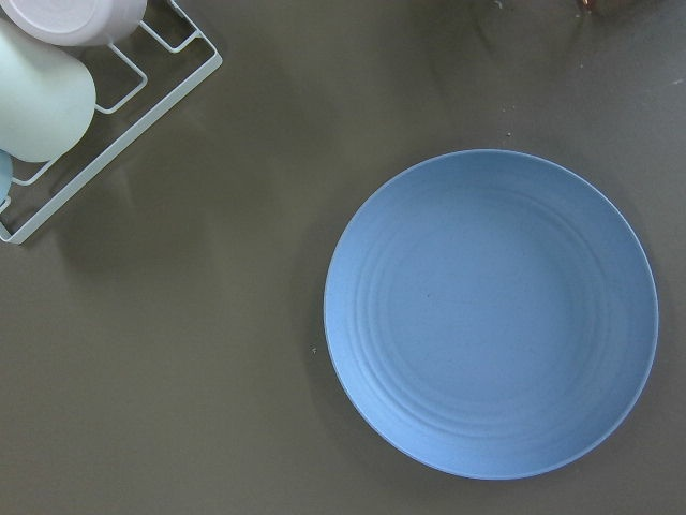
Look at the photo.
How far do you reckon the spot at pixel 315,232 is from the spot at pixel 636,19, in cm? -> 30
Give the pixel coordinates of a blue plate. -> 492,313
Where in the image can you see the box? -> not in the image
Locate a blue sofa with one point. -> blue sofa not found
